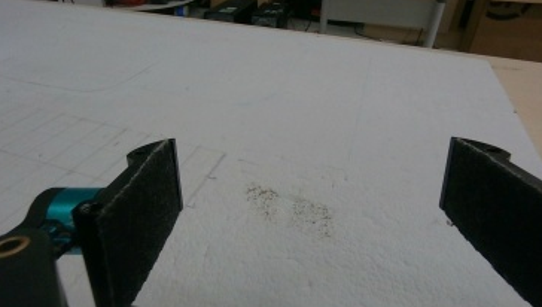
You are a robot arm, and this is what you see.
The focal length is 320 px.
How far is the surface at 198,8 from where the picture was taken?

280.0 cm

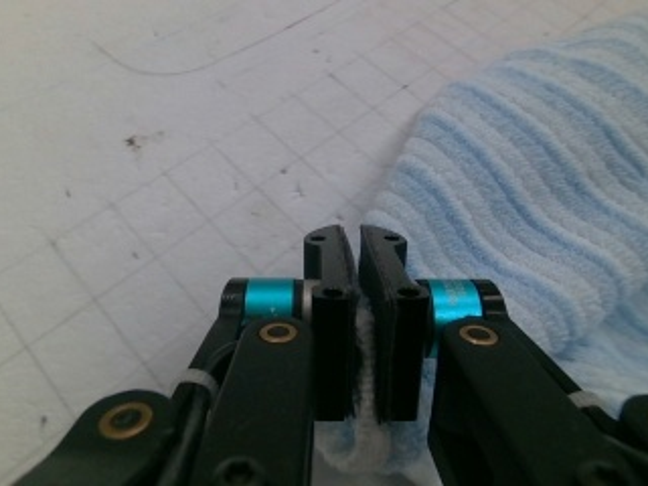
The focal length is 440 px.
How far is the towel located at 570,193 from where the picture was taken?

14.6 cm

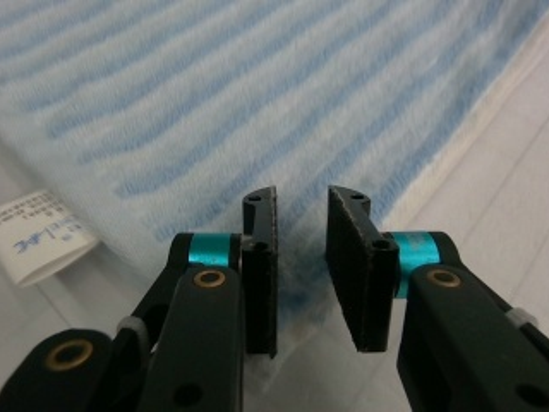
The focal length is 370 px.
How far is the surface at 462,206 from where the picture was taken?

12.8 cm

